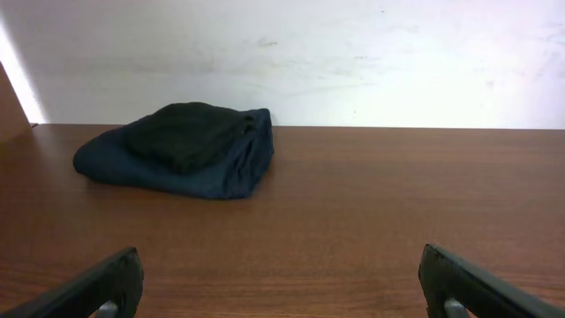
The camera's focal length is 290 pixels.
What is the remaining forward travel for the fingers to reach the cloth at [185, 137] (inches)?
~13.3 in.

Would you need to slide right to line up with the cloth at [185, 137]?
No.

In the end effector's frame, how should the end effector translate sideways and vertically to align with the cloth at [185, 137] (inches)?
Left 5.9 in / down 3.5 in.

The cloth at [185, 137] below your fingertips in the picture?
No.

